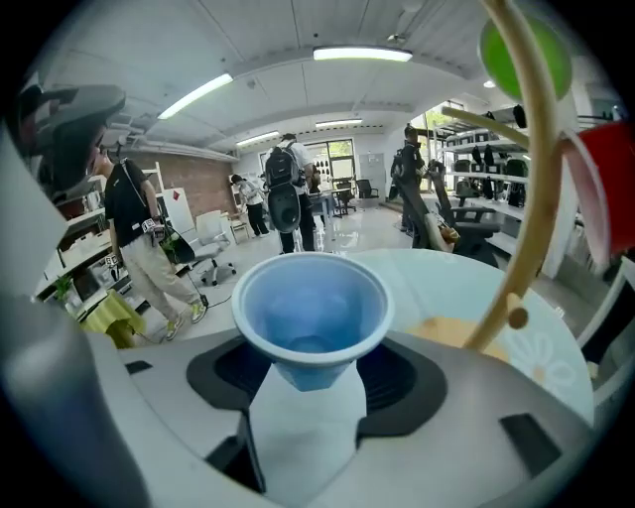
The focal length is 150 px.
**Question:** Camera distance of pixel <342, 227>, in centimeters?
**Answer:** 334.1 centimeters

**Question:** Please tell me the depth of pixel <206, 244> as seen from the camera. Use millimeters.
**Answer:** 1984 millimeters

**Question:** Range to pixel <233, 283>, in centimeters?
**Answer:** 179.4 centimeters

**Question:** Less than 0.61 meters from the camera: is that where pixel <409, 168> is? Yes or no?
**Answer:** no

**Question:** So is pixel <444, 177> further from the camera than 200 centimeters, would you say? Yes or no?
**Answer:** no

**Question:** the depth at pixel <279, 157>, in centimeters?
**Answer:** 131.6 centimeters

